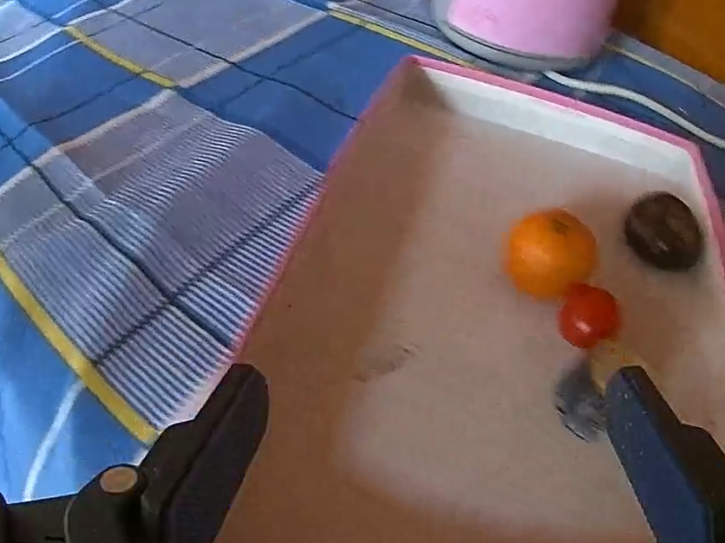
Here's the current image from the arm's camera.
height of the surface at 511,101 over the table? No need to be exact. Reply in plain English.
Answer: Its height is 2 cm.
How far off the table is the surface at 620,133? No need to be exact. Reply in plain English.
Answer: Its height is 2 cm.
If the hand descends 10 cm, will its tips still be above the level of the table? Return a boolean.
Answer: false
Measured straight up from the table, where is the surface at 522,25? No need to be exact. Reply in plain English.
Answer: It's 4 cm up.
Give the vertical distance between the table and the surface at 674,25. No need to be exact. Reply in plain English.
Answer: It's 3 cm up.
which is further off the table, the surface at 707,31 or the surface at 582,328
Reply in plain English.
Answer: It's the surface at 707,31.
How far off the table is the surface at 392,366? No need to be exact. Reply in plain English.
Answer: Its height is 0 cm.
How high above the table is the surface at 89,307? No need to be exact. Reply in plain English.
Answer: It's 0 cm up.
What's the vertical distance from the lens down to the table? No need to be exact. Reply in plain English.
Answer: It's 18 cm up.
